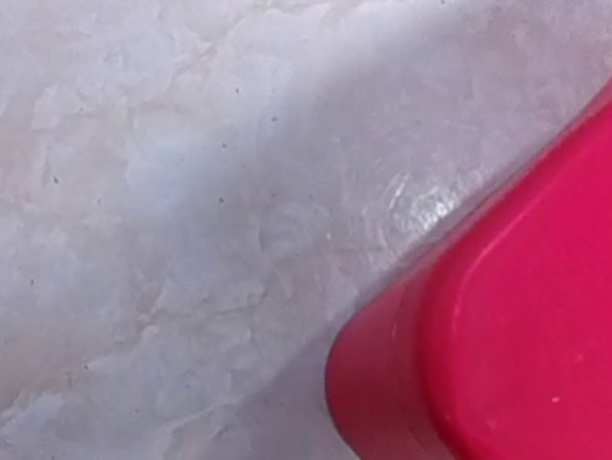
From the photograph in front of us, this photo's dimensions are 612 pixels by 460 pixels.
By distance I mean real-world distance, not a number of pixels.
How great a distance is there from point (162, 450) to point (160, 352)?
23mm

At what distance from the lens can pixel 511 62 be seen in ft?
0.61

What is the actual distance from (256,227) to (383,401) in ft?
0.21

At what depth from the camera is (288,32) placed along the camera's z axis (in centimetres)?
17.2

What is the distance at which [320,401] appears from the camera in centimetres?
14.2

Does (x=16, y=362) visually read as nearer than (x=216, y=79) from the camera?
Yes

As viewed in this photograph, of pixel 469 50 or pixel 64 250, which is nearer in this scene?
pixel 64 250

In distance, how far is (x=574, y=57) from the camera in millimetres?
193

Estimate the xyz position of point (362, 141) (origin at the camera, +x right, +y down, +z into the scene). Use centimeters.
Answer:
(1.5, -2.4, 16.5)

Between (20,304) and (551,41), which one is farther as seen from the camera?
(551,41)

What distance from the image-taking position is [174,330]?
5.54 inches

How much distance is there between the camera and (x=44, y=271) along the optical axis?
13.9 centimetres

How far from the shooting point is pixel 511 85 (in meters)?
0.18

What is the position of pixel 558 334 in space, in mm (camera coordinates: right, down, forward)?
(36, 14, 83)

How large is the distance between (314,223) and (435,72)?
6.2 centimetres

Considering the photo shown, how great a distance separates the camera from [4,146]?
14.7 cm

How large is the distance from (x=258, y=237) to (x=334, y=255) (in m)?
0.02

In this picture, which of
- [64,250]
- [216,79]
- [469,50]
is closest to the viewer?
[64,250]

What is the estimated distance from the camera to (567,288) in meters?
0.09

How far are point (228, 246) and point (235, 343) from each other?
2.3 cm

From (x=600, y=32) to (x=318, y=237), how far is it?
13.5 cm

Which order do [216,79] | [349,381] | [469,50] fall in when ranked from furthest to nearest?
[469,50], [216,79], [349,381]

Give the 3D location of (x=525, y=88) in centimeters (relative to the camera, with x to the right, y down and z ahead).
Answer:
(6.8, -4.5, 18.3)
